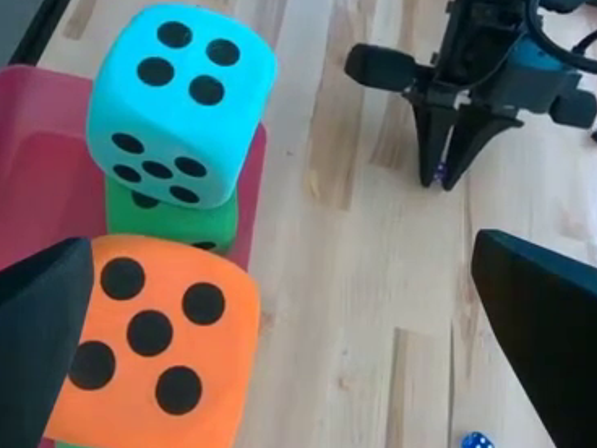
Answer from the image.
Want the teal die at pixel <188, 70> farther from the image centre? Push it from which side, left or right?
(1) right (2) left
1
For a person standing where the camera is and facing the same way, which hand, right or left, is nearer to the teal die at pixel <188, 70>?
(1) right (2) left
2
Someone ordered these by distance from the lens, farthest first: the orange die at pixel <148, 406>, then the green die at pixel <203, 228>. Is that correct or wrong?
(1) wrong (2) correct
1
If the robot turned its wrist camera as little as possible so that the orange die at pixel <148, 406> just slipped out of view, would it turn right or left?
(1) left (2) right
2
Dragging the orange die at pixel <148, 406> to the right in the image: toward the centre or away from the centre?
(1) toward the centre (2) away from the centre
1
